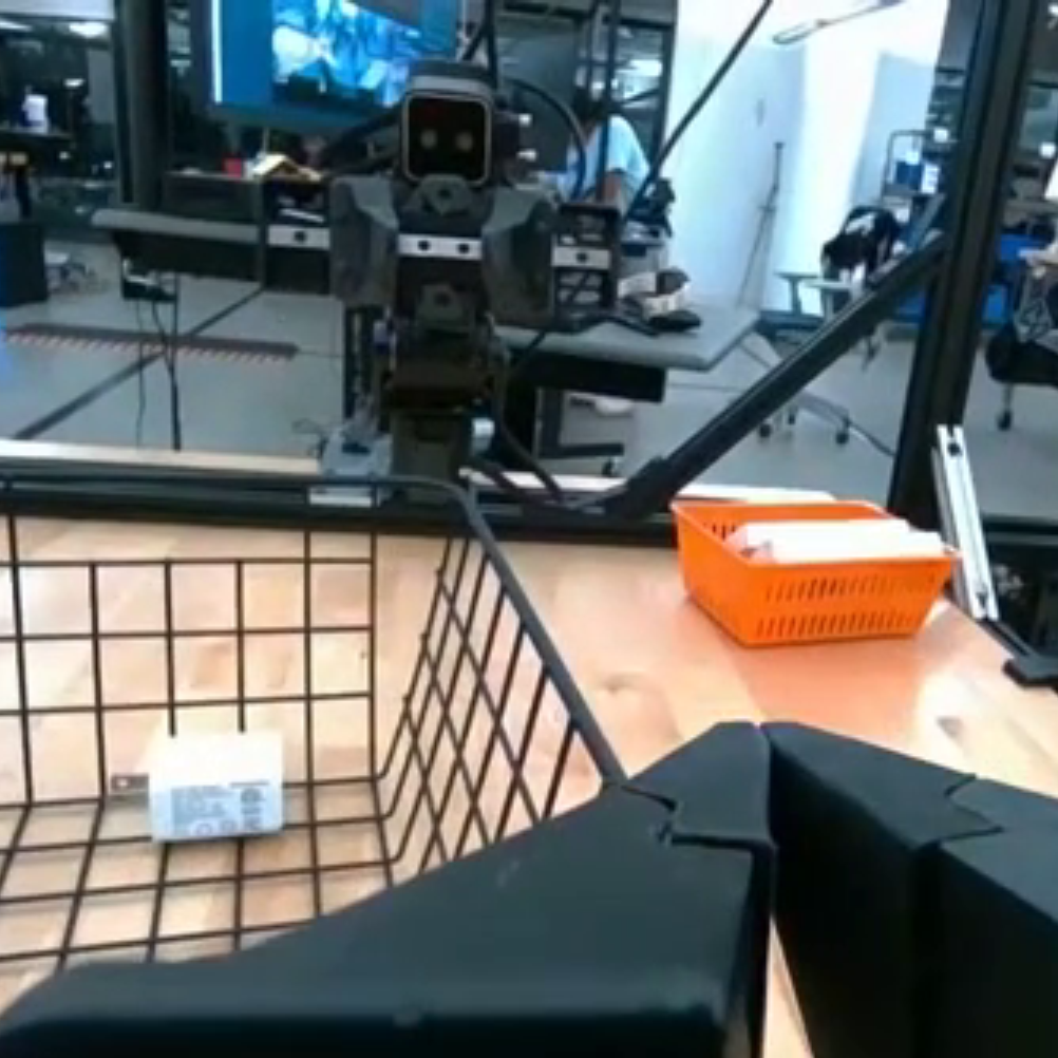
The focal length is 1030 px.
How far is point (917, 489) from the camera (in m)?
0.764
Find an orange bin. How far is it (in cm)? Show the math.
Position in the image: (796, 603)
Opposite edges: (682, 573), (951, 573)
Size in pixels = 951 - 682 = 269 px
True size: about 16.6 cm
Depth = focal length * true size / size in pixels = 1030 * 16.6 / 269 = 63.6 cm
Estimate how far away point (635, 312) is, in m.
1.317
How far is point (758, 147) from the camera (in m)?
4.194
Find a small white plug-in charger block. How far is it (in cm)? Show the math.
Position in the image: (213, 771)
Opposite edges: (147, 789), (279, 782)
Size in pixels = sqrt((279 - 147)^2 + (789 - 782)^2) = 132 px
True size: about 4.4 cm
Depth = focal length * true size / size in pixels = 1030 * 4.4 / 132 = 34.3 cm
